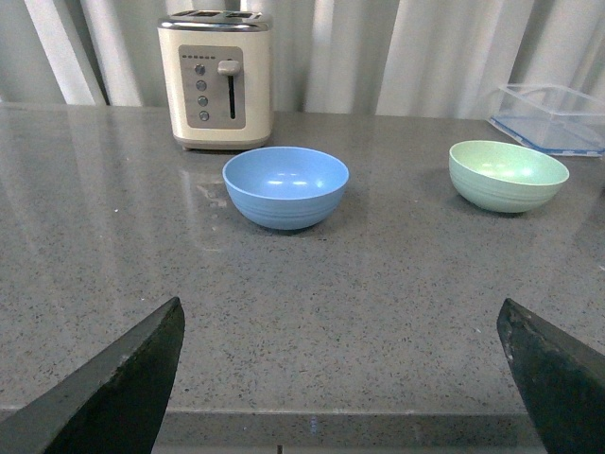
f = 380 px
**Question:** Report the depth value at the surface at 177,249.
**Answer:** roughly 15 in

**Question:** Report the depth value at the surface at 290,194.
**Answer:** roughly 18 in

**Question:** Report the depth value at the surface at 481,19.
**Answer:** roughly 28 in

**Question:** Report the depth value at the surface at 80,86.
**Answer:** roughly 30 in

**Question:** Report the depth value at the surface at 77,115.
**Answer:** roughly 29 in

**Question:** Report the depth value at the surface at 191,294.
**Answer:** roughly 12 in

